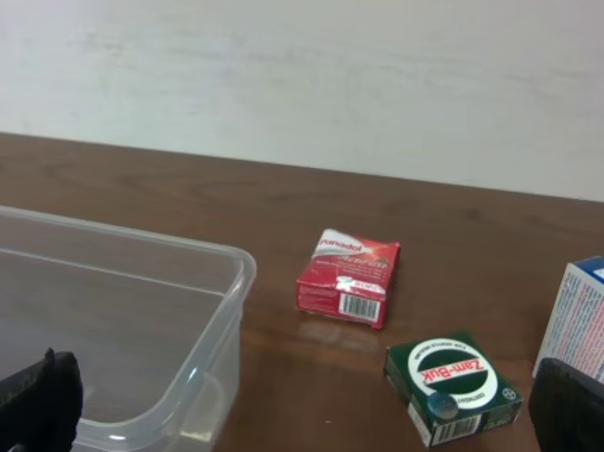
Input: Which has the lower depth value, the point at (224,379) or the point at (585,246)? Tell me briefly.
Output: Going with the point at (224,379).
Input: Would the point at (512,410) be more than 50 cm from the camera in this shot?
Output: no
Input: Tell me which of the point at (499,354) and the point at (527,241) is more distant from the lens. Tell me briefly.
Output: the point at (527,241)
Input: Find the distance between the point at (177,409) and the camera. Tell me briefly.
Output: Looks like 18.3 cm.
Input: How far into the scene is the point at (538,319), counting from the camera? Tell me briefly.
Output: Roughly 37.2 cm from the viewpoint.
